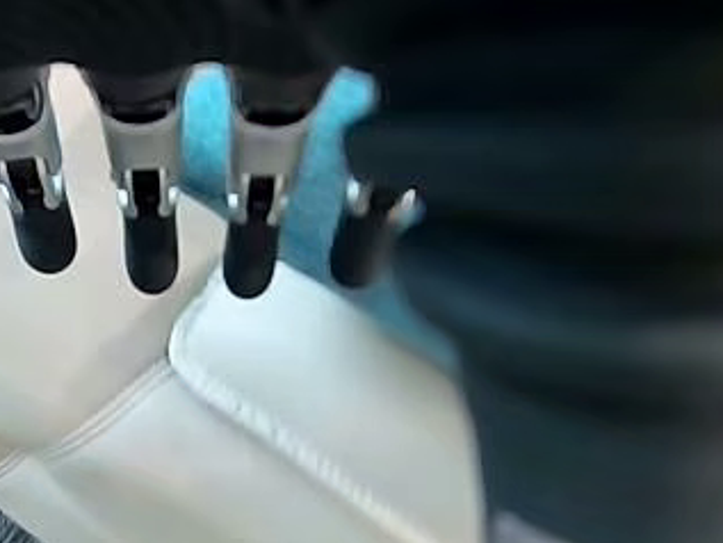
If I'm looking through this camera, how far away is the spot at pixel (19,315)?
31.5 centimeters
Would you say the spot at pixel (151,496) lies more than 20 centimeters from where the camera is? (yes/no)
yes
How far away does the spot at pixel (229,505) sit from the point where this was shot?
35.0 centimeters
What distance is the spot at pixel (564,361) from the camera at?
5.8 centimeters
